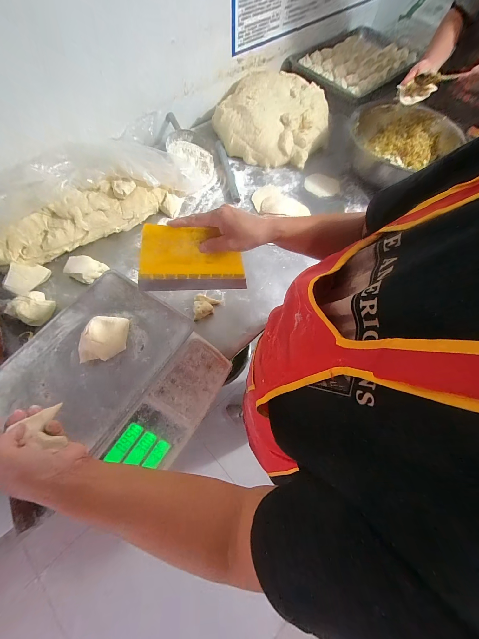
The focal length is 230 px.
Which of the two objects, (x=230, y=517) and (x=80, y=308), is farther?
(x=80, y=308)

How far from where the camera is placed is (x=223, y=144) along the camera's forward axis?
823 millimetres

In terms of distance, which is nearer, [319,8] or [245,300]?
[245,300]

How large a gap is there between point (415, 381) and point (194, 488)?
270 mm

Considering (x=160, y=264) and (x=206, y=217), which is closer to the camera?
(x=206, y=217)

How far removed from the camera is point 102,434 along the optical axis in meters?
0.384

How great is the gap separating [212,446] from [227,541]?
0.923 m

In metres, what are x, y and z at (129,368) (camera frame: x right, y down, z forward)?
(-0.208, 0.093, 0.443)

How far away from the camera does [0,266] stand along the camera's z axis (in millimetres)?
583

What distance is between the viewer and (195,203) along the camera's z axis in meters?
0.758

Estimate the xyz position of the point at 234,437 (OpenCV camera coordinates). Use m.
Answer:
(-0.023, 0.560, 1.105)

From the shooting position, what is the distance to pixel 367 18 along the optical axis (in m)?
1.239

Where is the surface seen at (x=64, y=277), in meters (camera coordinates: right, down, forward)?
(-0.469, -0.113, 0.624)

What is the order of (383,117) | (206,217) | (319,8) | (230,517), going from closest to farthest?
(230,517) < (206,217) < (383,117) < (319,8)

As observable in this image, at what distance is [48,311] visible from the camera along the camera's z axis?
22.11 inches

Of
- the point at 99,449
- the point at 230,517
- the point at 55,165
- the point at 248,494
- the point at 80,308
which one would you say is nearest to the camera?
the point at 230,517

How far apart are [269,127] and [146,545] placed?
3.523ft

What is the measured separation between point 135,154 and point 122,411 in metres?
0.647

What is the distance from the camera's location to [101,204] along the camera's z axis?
634mm

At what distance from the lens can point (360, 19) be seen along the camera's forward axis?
47.80 inches

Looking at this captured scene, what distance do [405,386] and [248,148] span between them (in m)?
0.919

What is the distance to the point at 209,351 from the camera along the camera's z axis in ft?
1.652

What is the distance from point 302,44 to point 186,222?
1.406 meters
